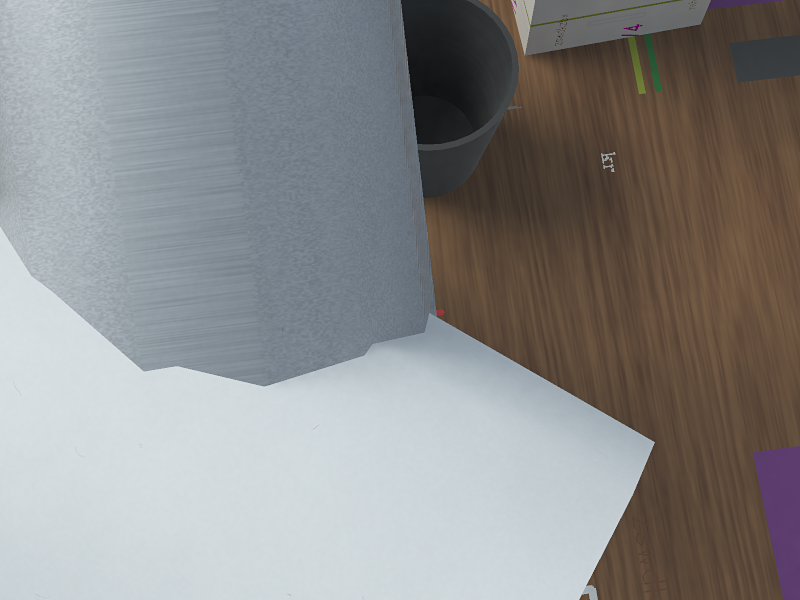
What's the z-distance of the point at (542, 409) from the camera? Roughly is fine.

8 inches

Estimate how far from the lens the point at (376, 478) is. Roughly is fine.

8 inches

Need depth of the point at (149, 153) from the camera. Roughly is fine.

8 inches

how far is the point at (507, 123) from the point at (58, 411) in real life
Roughly is fine.

23 inches

Determine the distance from the point at (789, 481) to the point at (376, 478). Roughly is fine.

22 inches

